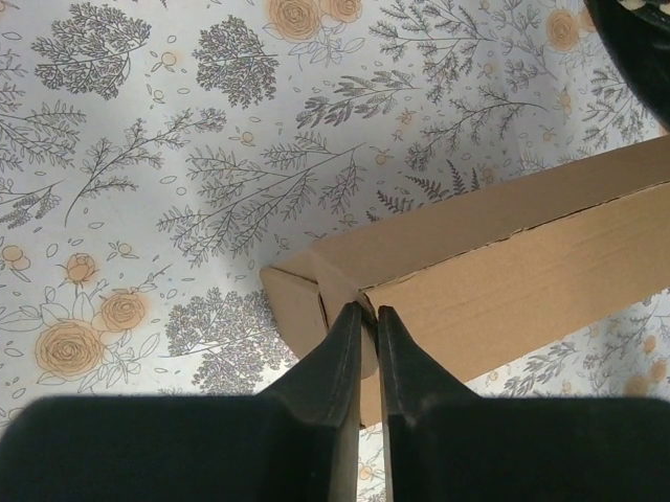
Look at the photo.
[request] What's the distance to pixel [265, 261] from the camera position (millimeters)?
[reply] 355 millimeters
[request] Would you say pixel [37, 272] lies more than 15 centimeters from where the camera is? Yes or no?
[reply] yes
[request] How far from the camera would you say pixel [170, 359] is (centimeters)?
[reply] 34.2 centimeters
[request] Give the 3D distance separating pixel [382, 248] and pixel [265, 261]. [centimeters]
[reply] 19.8 centimeters
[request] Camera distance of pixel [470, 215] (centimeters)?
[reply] 18.1 centimeters
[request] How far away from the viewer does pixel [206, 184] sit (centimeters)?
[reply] 33.8 centimeters
